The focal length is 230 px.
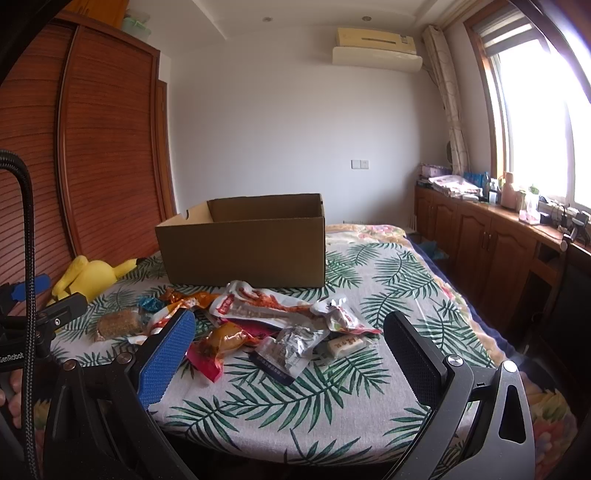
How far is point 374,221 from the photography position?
2.183 m

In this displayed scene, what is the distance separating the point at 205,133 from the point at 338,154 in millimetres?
1325

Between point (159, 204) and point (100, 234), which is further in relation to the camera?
point (159, 204)

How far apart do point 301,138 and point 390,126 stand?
2.879ft

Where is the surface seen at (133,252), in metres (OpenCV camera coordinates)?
(-0.812, 0.040, 0.990)

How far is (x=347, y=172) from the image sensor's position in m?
2.034

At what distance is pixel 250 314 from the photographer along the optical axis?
0.299 m

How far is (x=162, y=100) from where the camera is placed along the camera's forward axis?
1742 millimetres

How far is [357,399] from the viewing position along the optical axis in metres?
0.173

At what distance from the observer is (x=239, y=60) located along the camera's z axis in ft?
5.503

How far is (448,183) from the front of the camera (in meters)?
1.414

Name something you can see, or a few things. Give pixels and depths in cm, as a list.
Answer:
- long red-and-white pouch (259, 307): 30.1 cm
- crinkled silver sachet (292, 347): 23.1 cm
- leaf-print cloth (369, 399): 17.0 cm
- cardboard box (244, 251): 35.8 cm
- small white wrapped bar (347, 345): 22.7 cm

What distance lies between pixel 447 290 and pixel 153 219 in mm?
1541

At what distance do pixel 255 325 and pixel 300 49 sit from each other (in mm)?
2396

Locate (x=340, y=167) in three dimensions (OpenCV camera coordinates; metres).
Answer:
(0.483, -0.727, 2.021)

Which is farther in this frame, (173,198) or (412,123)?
(173,198)

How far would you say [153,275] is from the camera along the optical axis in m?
0.445

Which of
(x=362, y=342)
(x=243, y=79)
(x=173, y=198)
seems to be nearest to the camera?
(x=362, y=342)
